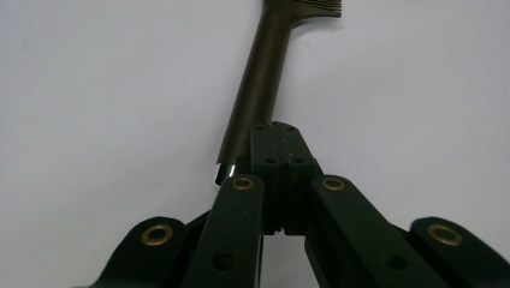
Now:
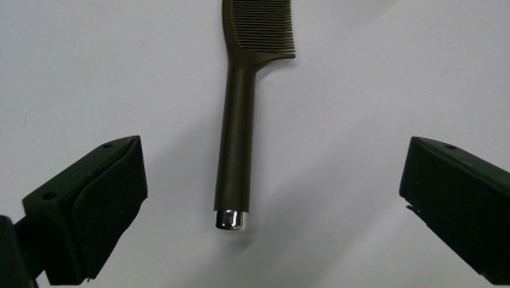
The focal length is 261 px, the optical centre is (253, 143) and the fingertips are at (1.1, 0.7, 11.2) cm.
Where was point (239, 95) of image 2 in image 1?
[270, 43]
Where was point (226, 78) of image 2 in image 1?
[258, 25]
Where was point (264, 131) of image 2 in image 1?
[291, 92]
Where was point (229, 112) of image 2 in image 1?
[254, 59]
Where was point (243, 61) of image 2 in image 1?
[282, 6]
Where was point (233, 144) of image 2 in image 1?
[254, 94]
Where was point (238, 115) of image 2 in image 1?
[265, 64]
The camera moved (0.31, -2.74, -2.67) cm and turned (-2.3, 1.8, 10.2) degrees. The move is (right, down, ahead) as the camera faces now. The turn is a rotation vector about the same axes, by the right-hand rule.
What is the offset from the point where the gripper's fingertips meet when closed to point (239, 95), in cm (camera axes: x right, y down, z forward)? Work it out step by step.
In image 1: (270, 43)
Lens distortion: small
With the camera's turn undone = (270, 43) rotated by (2.3, -1.8, -10.2) degrees = (243, 30)
Disparity in y = 30 - 95 = -65 px
Pixels from centre = 30 - 143 = -113 px
Depth = (focal length * move down - pixels from centre * move ahead) / disparity = (261 * (-2.74) - (-113) * (-2.67)) / (-65) = (-715.14 - 301.71) / (-65) = -1016.85 / (-65) = 15.6 cm
Right of the camera = (x - centre x) * depth / focal length = (239 - 253) * 15.6 / 261 = -0.8 cm
Down from the camera = (y - centre y) * depth / focal length = (95 - 143) * 15.6 / 261 = -2.9 cm
Offset = (right, down, depth) - fingertips = (-0.8, -2.9, 15.6) - (1.1, 0.7, 11.2) = (-1.9, -3.6, 4.4) cm
Between the fingers? no
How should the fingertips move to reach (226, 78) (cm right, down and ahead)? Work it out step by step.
In image 1: (258, 25)
Lens distortion: small
With the camera's turn undone = (258, 25) rotated by (2.3, -1.8, -10.2) degrees = (228, 14)
Disparity in y = 14 - 78 = -64 px
Pixels from centre = 14 - 143 = -129 px
Depth = (focal length * move down - pixels from centre * move ahead) / disparity = (261 * (-2.74) - (-129) * (-2.67)) / (-64) = (-715.14 - 344.43) / (-64) = -1059.57 / (-64) = 16.6 cm
Right of the camera = (x - centre x) * depth / focal length = (226 - 253) * 16.6 / 261 = -1.7 cm
Down from the camera = (y - centre y) * depth / focal length = (78 - 143) * 16.6 / 261 = -4.1 cm
Offset = (right, down, depth) - fingertips = (-1.7, -4.1, 16.6) - (1.1, 0.7, 11.2) = (-2.8, -4.8, 5.4) cm
Between the fingers? no
